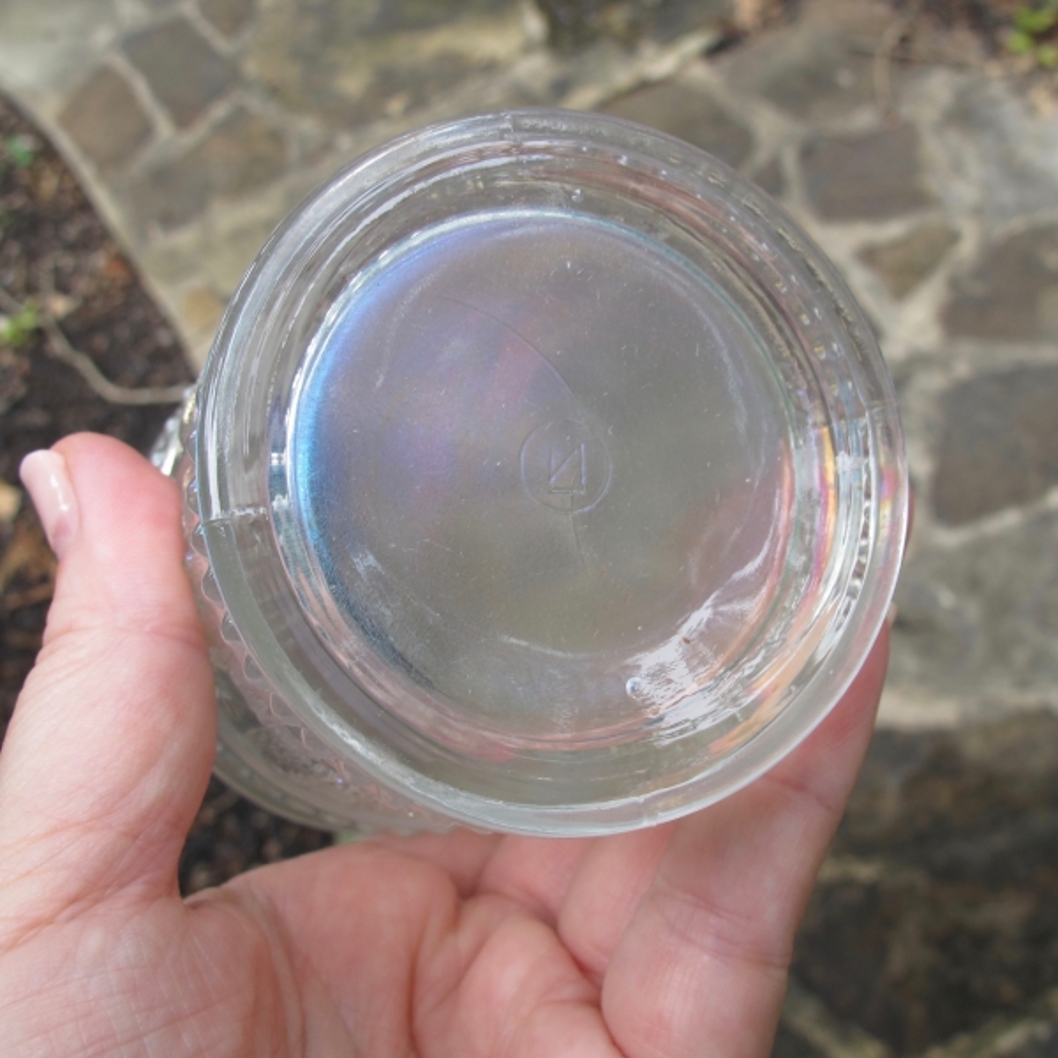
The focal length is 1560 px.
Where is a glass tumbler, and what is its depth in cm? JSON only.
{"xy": [533, 487], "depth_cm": 16.3}
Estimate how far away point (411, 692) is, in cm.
16.2
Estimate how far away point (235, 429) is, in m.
0.155
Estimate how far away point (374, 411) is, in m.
0.163
